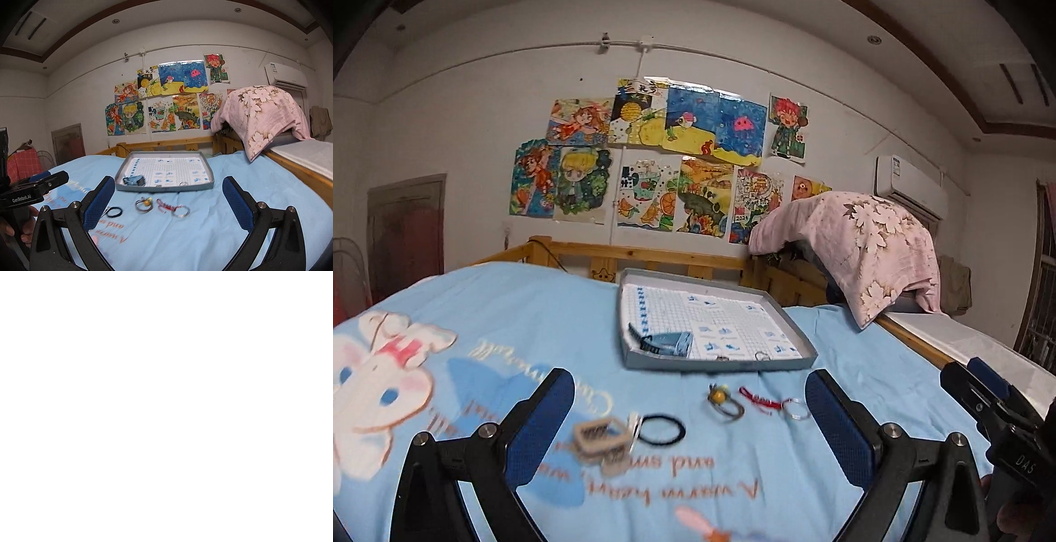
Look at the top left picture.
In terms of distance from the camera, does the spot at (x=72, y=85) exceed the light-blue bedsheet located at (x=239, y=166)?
yes
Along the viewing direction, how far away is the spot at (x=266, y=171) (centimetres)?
33.2 centimetres, roughly.
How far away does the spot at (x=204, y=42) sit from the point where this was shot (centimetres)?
Depth: 111.8 centimetres.
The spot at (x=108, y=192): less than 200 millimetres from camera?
yes
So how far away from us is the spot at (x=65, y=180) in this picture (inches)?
The camera is 5.3 inches from the spot at (x=65, y=180).
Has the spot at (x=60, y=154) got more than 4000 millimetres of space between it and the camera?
no
